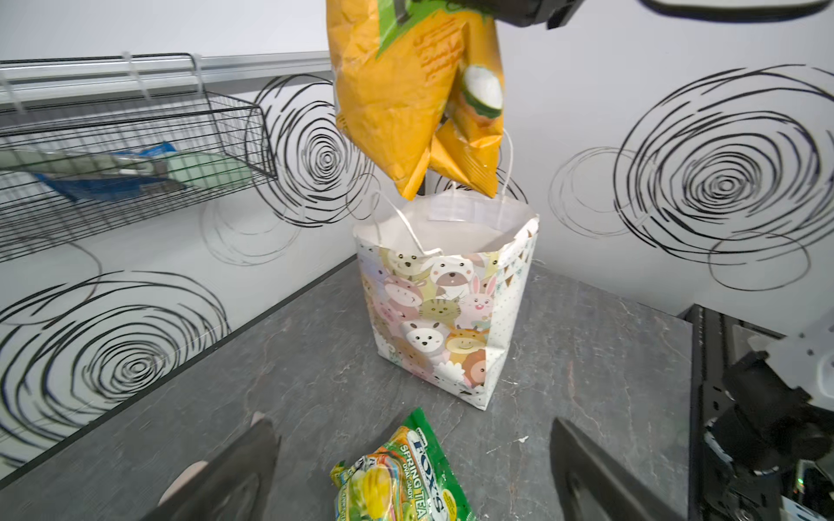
For alignment with the green-yellow snack packet, how much vertical motion in the tool frame does the gripper need?
Options: 10.6 inches down | 10.6 inches up
Answer: 10.6 inches down
Relative to the gripper, how far over to the left or right is the green-yellow snack packet?
Answer: 0.6 inches left
Distance from the jaw tips to the white paper bag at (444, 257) along the approach axis?
Options: 5.8 inches | 9.1 inches
Answer: 9.1 inches
